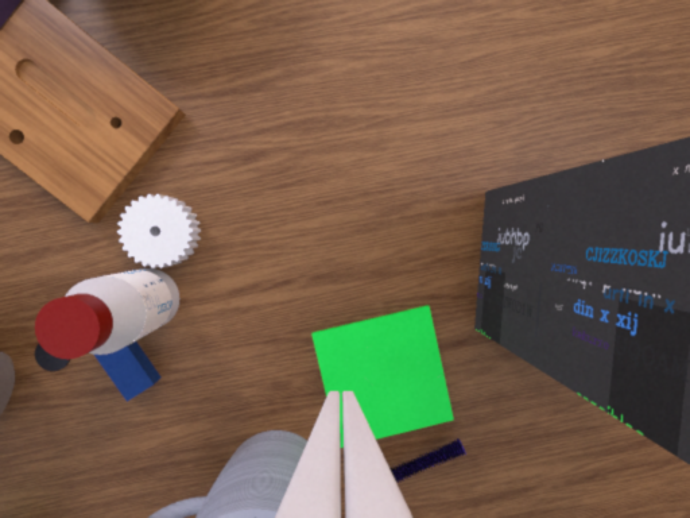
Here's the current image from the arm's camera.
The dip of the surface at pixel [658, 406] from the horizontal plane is 90°.
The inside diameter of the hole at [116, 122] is 0.8 centimeters.
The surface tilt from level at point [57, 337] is 0°.
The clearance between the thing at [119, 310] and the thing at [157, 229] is 0.4 centimeters.
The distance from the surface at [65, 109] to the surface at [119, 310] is 15.0 centimeters.
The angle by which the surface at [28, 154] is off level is 0°.
